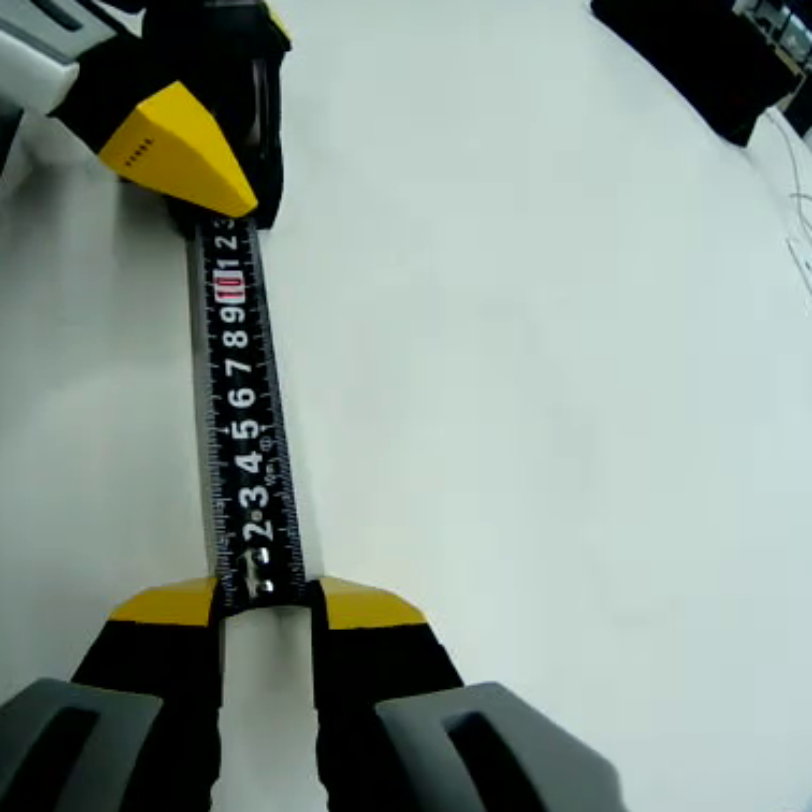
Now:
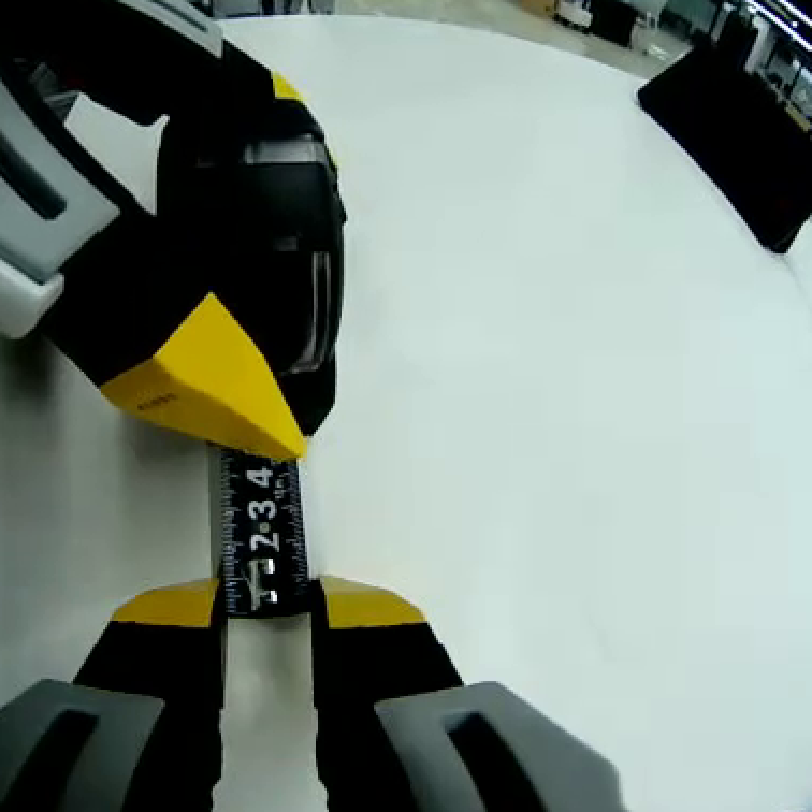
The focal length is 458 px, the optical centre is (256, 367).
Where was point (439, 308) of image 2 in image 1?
[395, 150]
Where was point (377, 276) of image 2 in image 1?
[339, 129]
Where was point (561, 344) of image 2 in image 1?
[509, 180]
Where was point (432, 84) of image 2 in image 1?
out of view
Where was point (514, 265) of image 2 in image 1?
[463, 122]
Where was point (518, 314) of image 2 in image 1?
[468, 156]
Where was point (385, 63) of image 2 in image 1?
out of view
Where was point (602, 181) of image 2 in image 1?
[551, 69]
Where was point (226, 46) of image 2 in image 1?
out of view
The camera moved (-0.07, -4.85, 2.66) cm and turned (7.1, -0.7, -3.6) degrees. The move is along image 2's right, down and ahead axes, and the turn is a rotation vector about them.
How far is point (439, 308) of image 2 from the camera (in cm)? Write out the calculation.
In image 1: (395, 150)
Lens distortion: too large to triangulate
Depth by eye ≈ 17.1 cm
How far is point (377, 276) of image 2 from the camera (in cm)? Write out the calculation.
In image 1: (339, 129)
Lens distortion: too large to triangulate
Depth by eye ≈ 17.9 cm
